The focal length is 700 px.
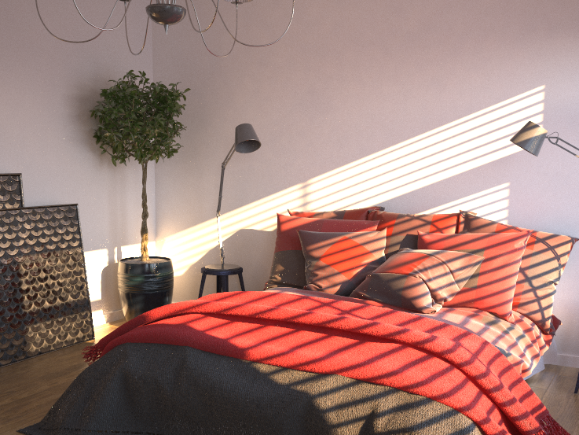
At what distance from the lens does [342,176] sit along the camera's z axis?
5.33 metres

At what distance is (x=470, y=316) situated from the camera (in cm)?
389

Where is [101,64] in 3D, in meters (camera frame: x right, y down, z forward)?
(-1.48, -1.20, 5.62)

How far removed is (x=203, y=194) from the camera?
5.98 meters

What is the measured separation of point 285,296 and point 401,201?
5.53 ft

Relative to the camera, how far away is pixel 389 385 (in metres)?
2.85

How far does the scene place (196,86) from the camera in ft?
19.5

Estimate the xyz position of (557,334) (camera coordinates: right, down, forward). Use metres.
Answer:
(1.82, 0.79, 4.62)

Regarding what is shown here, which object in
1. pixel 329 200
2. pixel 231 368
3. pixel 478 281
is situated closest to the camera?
pixel 231 368

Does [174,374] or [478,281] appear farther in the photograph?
[478,281]

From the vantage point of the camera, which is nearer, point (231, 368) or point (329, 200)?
point (231, 368)

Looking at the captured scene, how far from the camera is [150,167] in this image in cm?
617

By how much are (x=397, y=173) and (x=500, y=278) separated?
133 cm

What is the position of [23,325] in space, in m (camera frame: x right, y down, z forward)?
(-1.79, 0.73, 4.73)

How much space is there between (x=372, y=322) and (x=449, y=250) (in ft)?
4.50

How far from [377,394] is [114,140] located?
10.6ft

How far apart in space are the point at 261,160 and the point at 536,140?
7.64ft

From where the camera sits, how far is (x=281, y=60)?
5.52 metres

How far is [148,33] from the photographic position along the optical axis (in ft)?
19.9

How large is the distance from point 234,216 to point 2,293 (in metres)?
1.95

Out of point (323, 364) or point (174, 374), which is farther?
point (174, 374)

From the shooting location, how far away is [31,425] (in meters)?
3.53

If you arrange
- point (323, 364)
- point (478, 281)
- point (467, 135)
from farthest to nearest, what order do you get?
point (467, 135) > point (478, 281) > point (323, 364)
